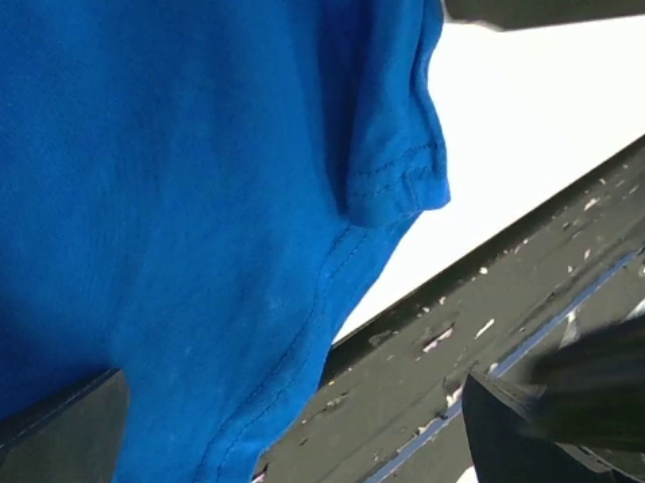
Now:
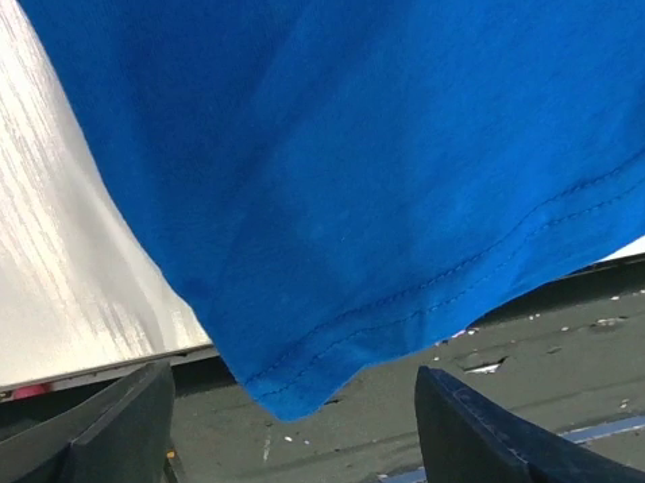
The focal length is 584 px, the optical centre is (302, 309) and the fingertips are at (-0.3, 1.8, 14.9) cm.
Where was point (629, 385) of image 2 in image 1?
[374, 440]
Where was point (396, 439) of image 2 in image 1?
out of view
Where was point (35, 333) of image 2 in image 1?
out of view
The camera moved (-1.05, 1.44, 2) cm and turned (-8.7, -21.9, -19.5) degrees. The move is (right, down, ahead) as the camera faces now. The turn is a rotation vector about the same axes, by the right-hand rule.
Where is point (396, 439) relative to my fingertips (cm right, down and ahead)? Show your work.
Same point in image 1: out of view, so can't triangulate
Depth ≈ 18.9 cm
Right of the camera = (x − centre x) × depth / focal length = (396 − 302) × 18.9 / 584 = 3.0 cm
Down from the camera = (y − centre y) × depth / focal length = (439 − 309) × 18.9 / 584 = 4.2 cm
Offset = (right, down, depth) − fingertips = (3.0, 4.2, 18.9) − (-0.3, 1.8, 14.9) = (3.3, 2.4, 4.0) cm
Between the fingers? no
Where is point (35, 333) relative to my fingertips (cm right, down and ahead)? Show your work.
Same point in image 1: out of view, so can't triangulate
Depth ≈ 14.3 cm
Right of the camera = (x − centre x) × depth / focal length = (35 − 302) × 14.3 / 584 = -6.5 cm
Down from the camera = (y − centre y) × depth / focal length = (333 − 309) × 14.3 / 584 = 0.6 cm
Offset = (right, down, depth) − fingertips = (-6.5, 0.6, 14.3) − (-0.3, 1.8, 14.9) = (-6.2, -1.2, -0.6) cm
Between the fingers? no
